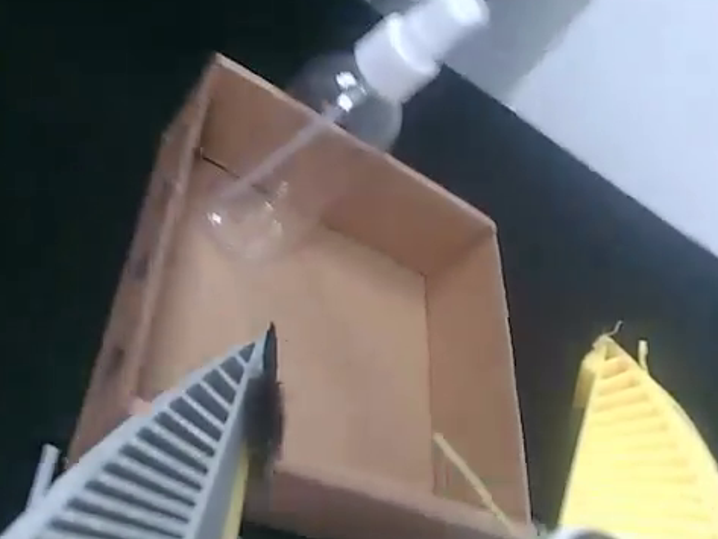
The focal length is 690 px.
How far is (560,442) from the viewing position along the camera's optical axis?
38.1 centimetres

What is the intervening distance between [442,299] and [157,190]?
154 mm

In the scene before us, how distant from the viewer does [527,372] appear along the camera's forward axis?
1.294 feet

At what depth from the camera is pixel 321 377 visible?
302 mm

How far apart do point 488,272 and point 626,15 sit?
313 millimetres

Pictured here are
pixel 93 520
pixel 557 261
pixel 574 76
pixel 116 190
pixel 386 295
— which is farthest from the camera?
pixel 574 76

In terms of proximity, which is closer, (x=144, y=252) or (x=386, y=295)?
(x=144, y=252)

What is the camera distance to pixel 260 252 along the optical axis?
311 millimetres

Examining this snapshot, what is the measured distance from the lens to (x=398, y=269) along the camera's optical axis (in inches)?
14.39

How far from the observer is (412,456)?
309 millimetres

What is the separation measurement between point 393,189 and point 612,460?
9.49 inches

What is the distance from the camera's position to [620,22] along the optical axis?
535 mm

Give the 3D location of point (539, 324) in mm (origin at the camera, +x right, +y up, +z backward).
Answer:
(111, -33, -426)

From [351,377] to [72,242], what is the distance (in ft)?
0.431

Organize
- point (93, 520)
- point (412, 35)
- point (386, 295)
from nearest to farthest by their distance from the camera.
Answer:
point (93, 520) → point (412, 35) → point (386, 295)

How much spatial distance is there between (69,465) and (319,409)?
0.106 metres

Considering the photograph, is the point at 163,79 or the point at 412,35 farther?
the point at 163,79

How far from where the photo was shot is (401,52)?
226 mm

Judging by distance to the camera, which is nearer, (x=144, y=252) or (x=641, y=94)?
(x=144, y=252)

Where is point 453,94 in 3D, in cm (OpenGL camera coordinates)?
(7.0, 12.9, -50.4)

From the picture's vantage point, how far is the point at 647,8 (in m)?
0.524

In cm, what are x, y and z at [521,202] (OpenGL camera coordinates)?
(11.5, 4.7, -48.7)

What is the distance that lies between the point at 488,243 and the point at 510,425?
10.1 cm
